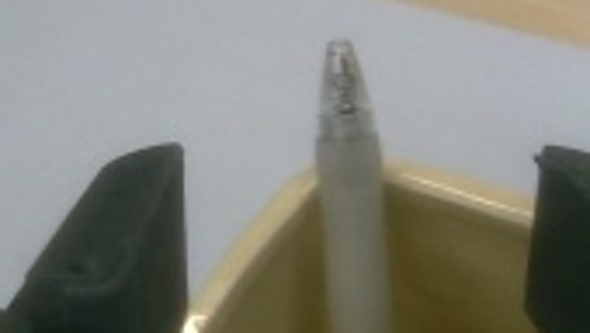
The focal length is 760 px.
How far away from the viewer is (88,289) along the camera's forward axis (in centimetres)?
7.0

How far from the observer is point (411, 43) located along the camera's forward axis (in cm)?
32.5

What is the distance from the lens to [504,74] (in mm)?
303

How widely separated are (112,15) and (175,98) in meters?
0.081

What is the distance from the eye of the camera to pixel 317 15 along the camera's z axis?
1.151 feet

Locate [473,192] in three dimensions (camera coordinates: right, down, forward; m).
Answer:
(0.031, 0.004, 0.131)

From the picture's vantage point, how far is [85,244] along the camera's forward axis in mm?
78

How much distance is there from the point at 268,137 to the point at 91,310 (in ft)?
0.781

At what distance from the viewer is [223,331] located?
0.129m

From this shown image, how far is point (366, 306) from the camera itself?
13.8 centimetres

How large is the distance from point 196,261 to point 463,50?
142 millimetres

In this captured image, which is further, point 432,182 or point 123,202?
point 432,182

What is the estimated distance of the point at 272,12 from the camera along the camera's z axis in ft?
1.178

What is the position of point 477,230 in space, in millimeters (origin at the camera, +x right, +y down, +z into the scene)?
(32, 11, 134)

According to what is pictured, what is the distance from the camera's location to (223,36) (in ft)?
1.165

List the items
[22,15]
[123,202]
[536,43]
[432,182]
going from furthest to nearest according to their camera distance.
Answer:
[22,15]
[536,43]
[432,182]
[123,202]

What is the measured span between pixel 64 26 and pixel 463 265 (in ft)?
0.990

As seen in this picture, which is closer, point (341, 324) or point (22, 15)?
point (341, 324)

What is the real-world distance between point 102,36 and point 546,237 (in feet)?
1.039

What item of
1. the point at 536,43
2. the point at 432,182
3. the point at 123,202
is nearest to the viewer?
the point at 123,202

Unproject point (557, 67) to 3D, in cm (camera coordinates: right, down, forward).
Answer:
(10.4, -3.9, 29.9)
